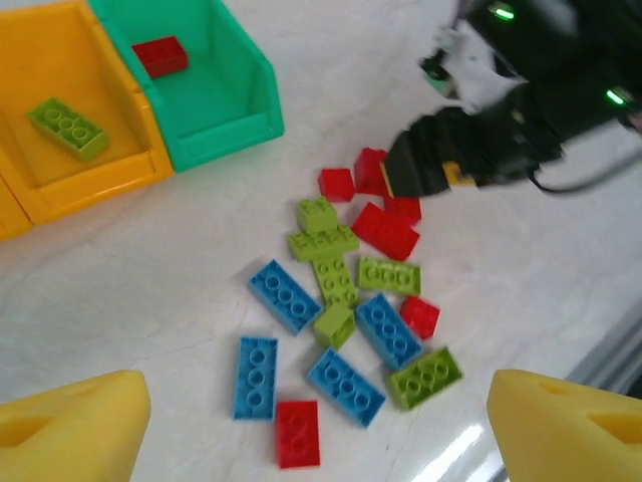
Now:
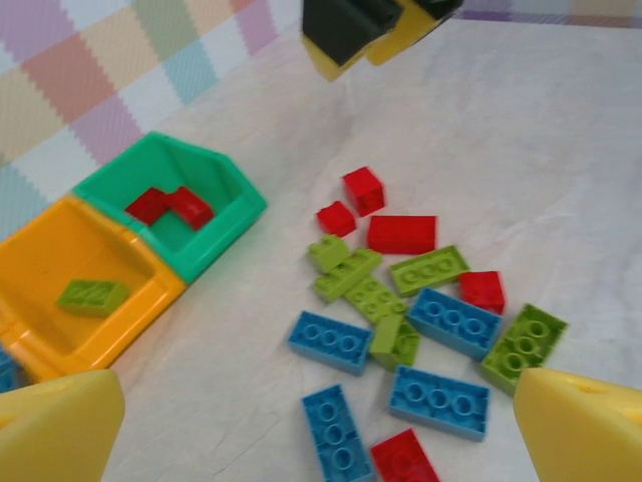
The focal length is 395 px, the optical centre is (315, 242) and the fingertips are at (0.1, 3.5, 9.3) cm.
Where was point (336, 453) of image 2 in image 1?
[251, 392]
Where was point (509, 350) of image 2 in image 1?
[413, 375]
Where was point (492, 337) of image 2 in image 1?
[407, 359]
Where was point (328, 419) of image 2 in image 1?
[255, 363]
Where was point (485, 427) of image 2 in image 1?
[368, 422]
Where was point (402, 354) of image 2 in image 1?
[336, 339]
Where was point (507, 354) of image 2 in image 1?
[410, 377]
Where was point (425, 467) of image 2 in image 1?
[313, 433]
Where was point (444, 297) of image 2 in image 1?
[390, 309]
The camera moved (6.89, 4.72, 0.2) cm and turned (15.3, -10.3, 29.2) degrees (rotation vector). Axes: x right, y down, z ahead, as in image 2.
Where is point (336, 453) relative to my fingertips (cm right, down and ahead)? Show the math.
Same point in image 1: (251, 392)
Lens distortion: small
With the camera's turn undone = (251, 392) rotated by (-15.3, 10.3, -29.2) degrees = (439, 523)
Disparity in x = 439 - 336 = 103 px
Pixels from centre = 439 - 315 = 124 px
Depth = (focal length * move right - pixels from centre * move ahead) / disparity = (395 * 6.89 - 124 * 0.2) / 103 = (2721.55 - 24.8) / 103 = 2696.75 / 103 = 26.2 cm
Right of the camera = (x - centre x) * depth / focal length = (336 - 315) * 26.2 / 395 = 1.4 cm
Down from the camera = (y - centre y) * depth / focal length = (453 - 242) * 26.2 / 395 = 14.0 cm
From the fingertips = (right, down, depth) - fingertips = (1.4, 14.0, 26.2) - (0.1, 3.5, 9.3) = (1.3, 10.5, 16.9) cm
Between the fingers? no
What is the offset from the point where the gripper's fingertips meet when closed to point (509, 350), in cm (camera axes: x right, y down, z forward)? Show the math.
Same point in image 1: (413, 375)
Lens distortion: small
With the camera's turn undone = (413, 375) rotated by (-15.3, 10.3, -29.2) degrees = (603, 417)
Disparity in x = 603 - 509 = 94 px
Pixels from centre = 603 - 315 = 288 px
Depth = (focal length * move right - pixels from centre * move ahead) / disparity = (395 * 6.89 - 288 * 0.2) / 94 = (2721.55 - 57.6) / 94 = 2663.95 / 94 = 28.3 cm
Right of the camera = (x - centre x) * depth / focal length = (509 - 315) * 28.3 / 395 = 13.9 cm
Down from the camera = (y - centre y) * depth / focal length = (350 - 242) * 28.3 / 395 = 7.7 cm
From the fingertips = (right, down, depth) - fingertips = (13.9, 7.7, 28.3) - (0.1, 3.5, 9.3) = (13.8, 4.2, 19.0) cm
Between the fingers? no
